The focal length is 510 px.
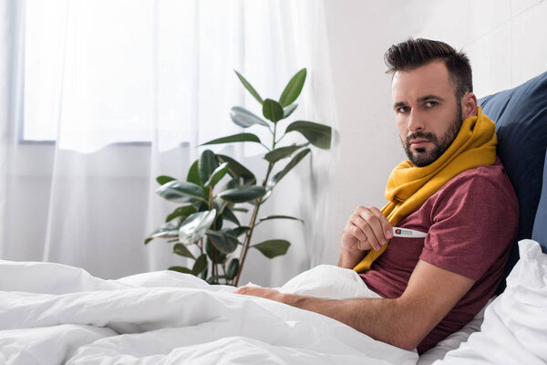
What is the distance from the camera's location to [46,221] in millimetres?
2471

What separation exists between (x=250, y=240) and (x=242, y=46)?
937 mm

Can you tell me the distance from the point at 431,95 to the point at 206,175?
3.50ft

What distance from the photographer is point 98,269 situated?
249 centimetres

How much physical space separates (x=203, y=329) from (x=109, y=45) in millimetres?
2004

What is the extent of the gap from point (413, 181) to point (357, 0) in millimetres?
1142

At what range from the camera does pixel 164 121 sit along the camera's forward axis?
2.47 metres

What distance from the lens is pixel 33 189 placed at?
96.3 inches

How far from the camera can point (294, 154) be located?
2408mm

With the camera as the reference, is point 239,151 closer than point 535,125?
No

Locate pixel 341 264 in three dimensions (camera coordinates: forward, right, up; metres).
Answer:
(1.38, 0.18, -0.22)

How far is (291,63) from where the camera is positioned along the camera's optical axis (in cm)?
248

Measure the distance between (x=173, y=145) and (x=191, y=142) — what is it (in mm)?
101

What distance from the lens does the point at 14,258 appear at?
7.97ft

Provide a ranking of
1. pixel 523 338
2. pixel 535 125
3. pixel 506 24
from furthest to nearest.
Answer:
pixel 506 24
pixel 535 125
pixel 523 338

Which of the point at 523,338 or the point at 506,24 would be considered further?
the point at 506,24

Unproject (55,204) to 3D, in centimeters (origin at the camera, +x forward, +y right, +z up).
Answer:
(241, -104, -11)

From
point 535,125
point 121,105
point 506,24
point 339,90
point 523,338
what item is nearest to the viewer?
point 523,338

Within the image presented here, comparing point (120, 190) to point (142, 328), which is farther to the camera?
point (120, 190)

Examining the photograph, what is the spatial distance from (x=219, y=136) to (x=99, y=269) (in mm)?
876

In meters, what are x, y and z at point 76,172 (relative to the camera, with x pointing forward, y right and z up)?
(2.42, -0.94, 0.05)

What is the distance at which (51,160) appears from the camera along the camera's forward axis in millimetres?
2451

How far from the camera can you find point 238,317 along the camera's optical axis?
0.83 meters
